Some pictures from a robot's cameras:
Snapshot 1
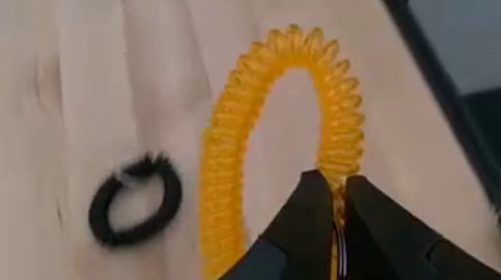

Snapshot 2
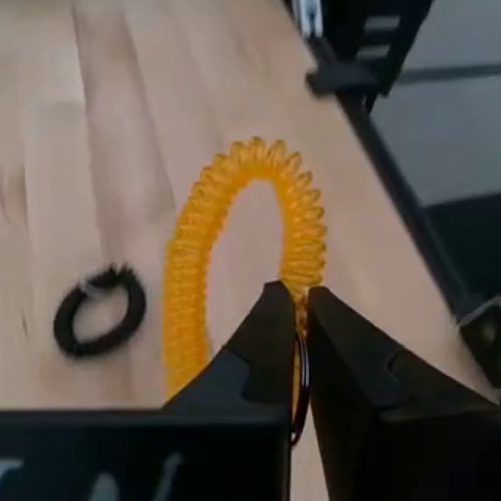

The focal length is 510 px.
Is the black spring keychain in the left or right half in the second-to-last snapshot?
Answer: left
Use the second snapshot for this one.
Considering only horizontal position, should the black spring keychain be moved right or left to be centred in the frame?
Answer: right
